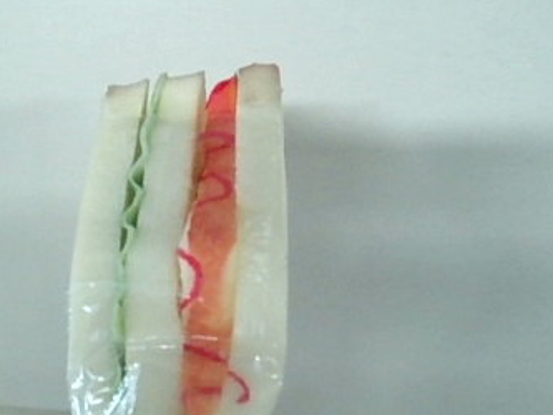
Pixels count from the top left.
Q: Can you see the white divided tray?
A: No
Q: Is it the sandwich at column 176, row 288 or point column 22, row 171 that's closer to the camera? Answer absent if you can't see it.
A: The sandwich at column 176, row 288, I think.
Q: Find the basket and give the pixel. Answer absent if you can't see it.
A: absent
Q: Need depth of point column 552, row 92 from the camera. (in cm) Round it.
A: Close to 26cm.
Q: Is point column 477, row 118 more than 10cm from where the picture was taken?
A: Yes
